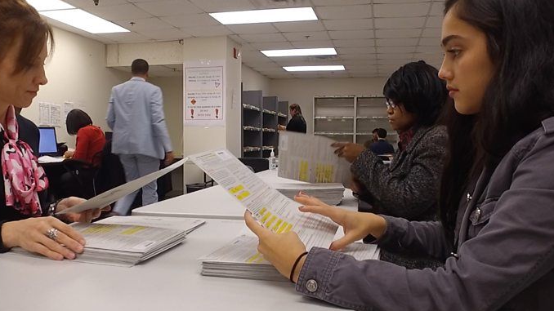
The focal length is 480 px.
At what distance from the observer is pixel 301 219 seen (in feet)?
3.78

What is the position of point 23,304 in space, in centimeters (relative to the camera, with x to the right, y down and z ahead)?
(-39, 23, 70)

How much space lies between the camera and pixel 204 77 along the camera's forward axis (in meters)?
6.90

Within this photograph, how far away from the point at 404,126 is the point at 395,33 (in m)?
5.17

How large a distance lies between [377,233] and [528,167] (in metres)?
0.44

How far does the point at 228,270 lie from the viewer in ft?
2.89

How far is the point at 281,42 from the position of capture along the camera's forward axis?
7.15 meters

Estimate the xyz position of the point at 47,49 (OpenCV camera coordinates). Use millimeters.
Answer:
(-610, -282, 1267)

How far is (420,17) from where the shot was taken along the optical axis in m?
5.77

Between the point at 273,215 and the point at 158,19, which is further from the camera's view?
the point at 158,19

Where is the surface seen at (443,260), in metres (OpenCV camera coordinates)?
(0.42, 0.27, 1.21)

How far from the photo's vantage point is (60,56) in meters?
6.24

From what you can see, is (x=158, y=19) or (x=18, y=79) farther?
(x=158, y=19)

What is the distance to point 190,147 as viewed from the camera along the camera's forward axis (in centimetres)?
697

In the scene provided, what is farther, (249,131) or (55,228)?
(249,131)

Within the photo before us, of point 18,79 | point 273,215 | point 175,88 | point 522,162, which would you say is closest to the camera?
point 522,162

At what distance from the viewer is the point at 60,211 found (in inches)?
48.7

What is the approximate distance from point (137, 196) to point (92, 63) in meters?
3.17

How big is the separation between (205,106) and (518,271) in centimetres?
646

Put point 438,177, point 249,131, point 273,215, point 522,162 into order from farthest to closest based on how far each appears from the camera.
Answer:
point 249,131
point 438,177
point 273,215
point 522,162

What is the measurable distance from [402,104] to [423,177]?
0.38 meters

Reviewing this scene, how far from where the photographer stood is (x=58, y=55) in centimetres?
620

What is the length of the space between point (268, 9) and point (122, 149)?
229 centimetres
